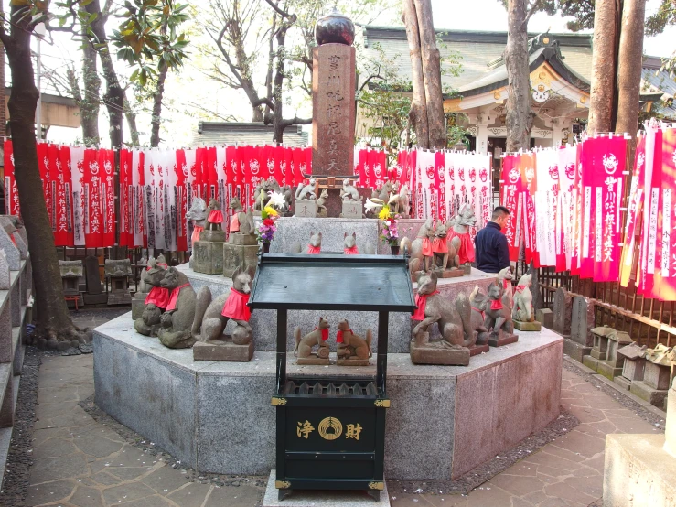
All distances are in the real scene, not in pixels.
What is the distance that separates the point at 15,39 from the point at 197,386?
21.4 feet

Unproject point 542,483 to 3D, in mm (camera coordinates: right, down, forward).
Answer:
(1872, 2102, 4977)

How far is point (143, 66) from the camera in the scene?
19.9 ft

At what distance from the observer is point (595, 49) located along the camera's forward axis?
9.86 m

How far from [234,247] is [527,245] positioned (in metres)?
6.08

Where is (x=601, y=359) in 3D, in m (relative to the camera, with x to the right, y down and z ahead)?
(4.00, 1.60, 8.27)

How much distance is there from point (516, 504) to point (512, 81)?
901 centimetres

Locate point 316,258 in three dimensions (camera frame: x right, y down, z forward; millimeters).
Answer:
(-186, 43, 4613)

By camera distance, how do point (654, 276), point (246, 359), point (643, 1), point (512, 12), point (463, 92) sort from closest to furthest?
point (246, 359) < point (654, 276) < point (643, 1) < point (512, 12) < point (463, 92)

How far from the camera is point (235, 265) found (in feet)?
22.1

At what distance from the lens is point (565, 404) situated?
695 centimetres

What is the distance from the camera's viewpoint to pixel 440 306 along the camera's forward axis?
5.47 metres

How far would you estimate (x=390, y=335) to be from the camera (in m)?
5.92

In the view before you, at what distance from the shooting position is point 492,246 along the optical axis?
26.3ft

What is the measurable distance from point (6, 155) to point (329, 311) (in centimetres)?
837

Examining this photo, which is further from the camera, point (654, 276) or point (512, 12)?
point (512, 12)

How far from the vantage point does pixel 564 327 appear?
959 centimetres

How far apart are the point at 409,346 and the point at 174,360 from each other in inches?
95.7

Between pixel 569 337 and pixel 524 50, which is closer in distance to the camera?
pixel 569 337

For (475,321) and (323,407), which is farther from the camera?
(475,321)

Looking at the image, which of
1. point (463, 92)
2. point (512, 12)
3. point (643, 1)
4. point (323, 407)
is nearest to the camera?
point (323, 407)

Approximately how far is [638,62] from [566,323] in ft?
15.1

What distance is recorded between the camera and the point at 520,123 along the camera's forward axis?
37.2 feet
